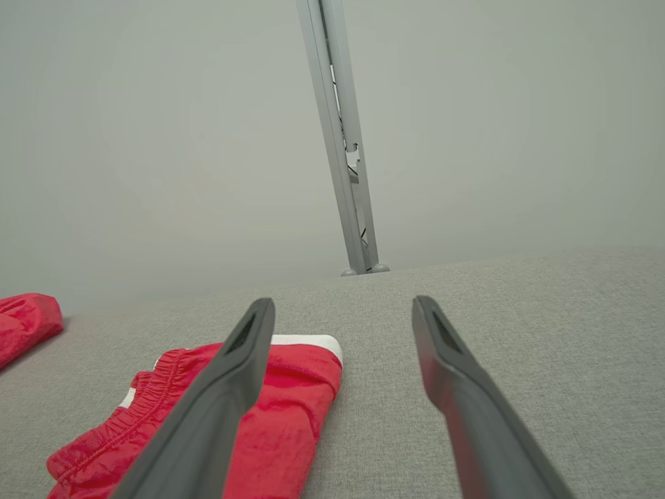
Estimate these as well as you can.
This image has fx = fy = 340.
Query: Looking at this photo, what's the depth of point (339, 45) (centimetres)?
Result: Approximately 59.0 cm.
Query: From where this photo was taken, how far away is point (492, 181) (centimetres)?
Result: Estimated at 65.2 cm.
Query: Depth check: which is nearer the camera, point (167, 76) or point (589, 457)?
Result: Going with point (589, 457).
Query: What's the range from the camera to point (592, 116) (centimetres)?
Result: I'd estimate 57.9 cm.
Query: What is the range offset of point (438, 78) behind point (311, 413) (centimetres)?
Result: Point (438, 78) is farther by 37.6 cm.
